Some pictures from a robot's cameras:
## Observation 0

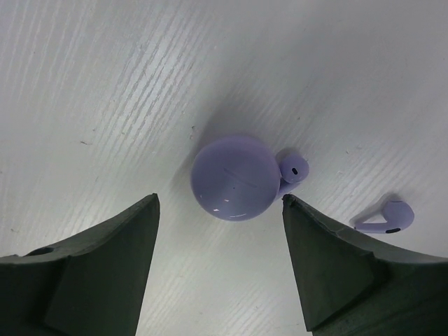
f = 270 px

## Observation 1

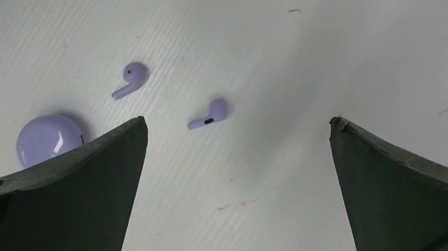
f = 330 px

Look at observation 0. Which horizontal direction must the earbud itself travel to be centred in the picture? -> Left.
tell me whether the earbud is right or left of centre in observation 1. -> Left.
